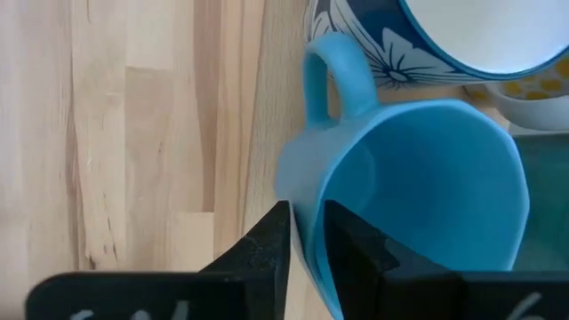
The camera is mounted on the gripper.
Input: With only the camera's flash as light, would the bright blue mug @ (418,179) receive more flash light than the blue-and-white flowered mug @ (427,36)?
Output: no
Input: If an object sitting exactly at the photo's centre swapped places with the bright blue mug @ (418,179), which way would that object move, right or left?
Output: right
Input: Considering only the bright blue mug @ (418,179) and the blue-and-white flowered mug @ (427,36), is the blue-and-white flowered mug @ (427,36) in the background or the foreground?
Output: the foreground
